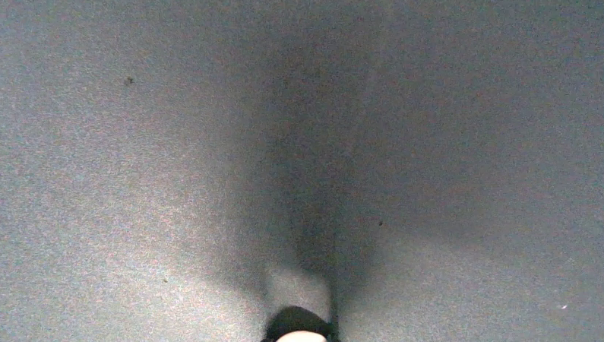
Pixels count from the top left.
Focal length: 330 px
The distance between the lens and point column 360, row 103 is 8.7 cm.
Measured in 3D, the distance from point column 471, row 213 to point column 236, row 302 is 7.6 cm.
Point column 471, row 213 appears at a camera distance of 9.5 cm.
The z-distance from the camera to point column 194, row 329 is 10.7 cm.
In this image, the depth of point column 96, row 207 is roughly 9.4 cm.
